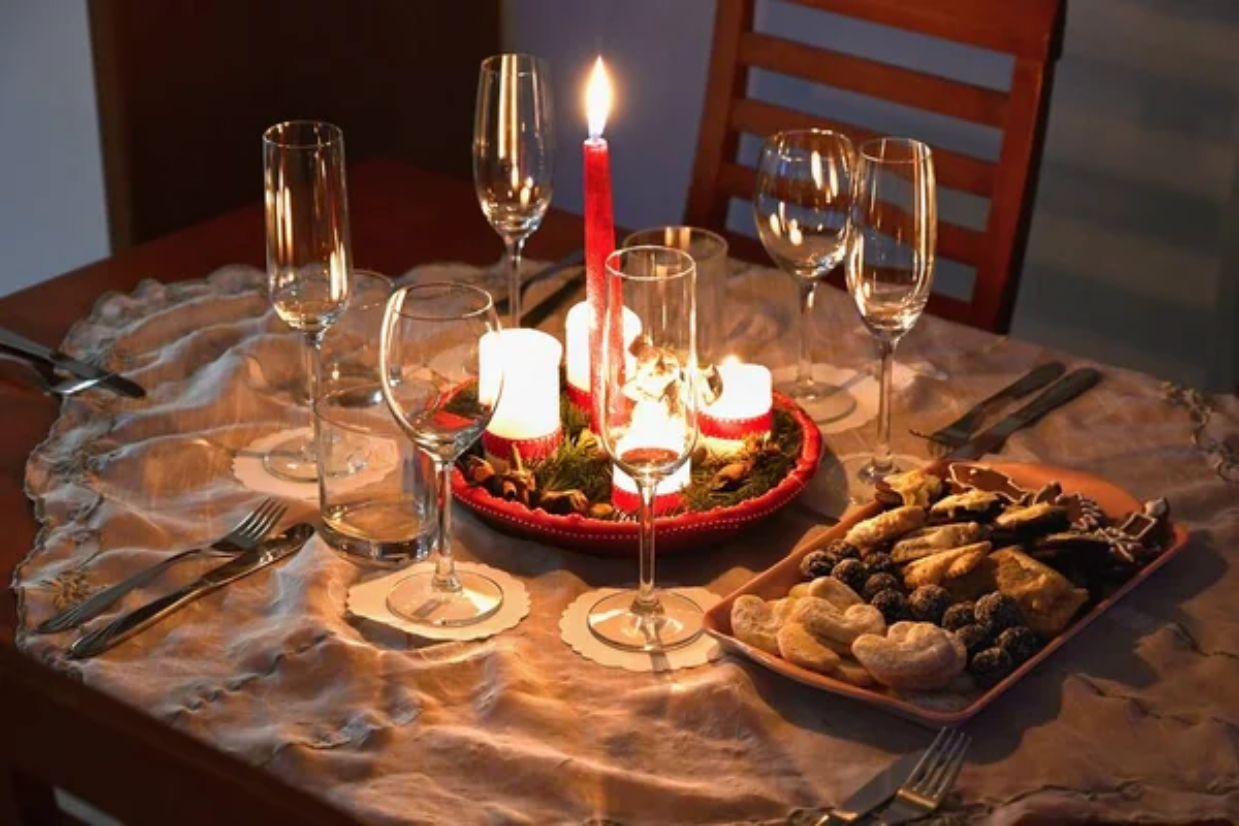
Prompt: How much distance separates the camera from the silver fork at pixel [147, 575]? (in meters)
Response: It's 1.77 m away.

Prompt: Measure how far pixel [19, 457] and the round serving tray at pixel [668, 525] are from each other. (in meters)
Response: About 0.46 m, straight-line.

Prompt: Range to the round serving tray at pixel [668, 525]? (in meters)
Response: Estimated at 1.79 m.

Prompt: Distance of pixel [1126, 573] from the lens? (in meters)
Response: Close to 1.76 m.

